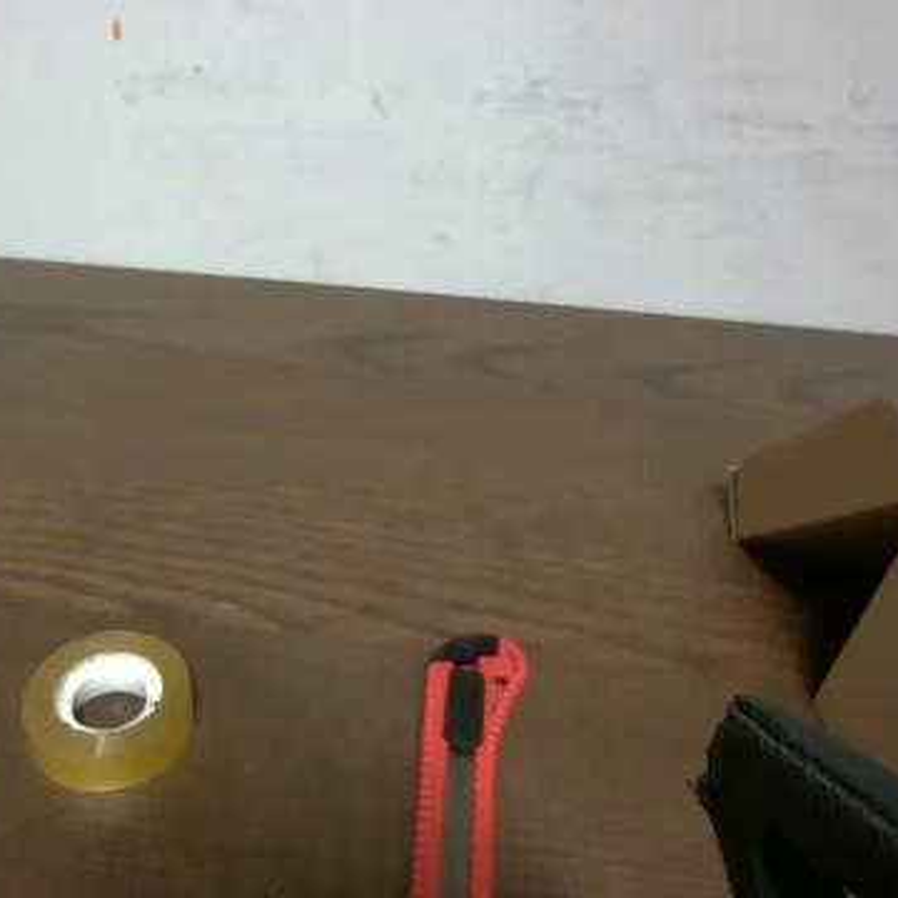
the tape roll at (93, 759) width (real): 0.056 metres
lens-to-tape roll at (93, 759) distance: 0.260 metres
